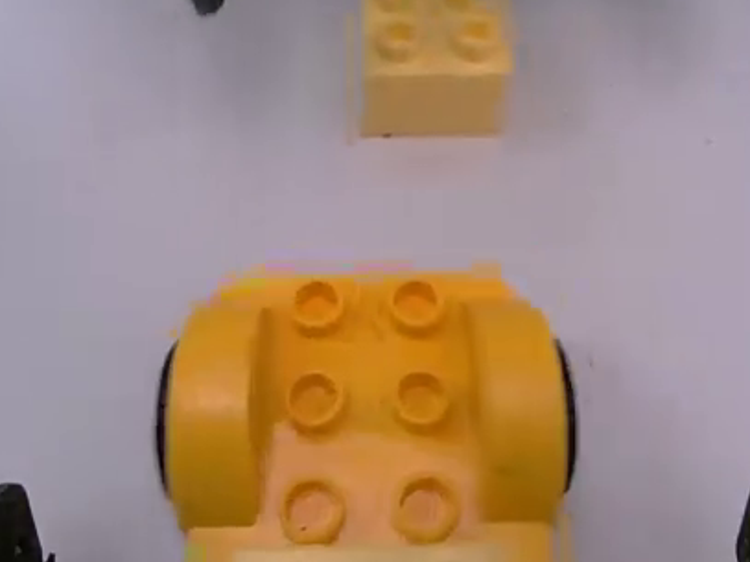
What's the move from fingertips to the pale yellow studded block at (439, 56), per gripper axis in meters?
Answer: Right by 0.010 m / up by 0.044 m / forward by 0.088 m.
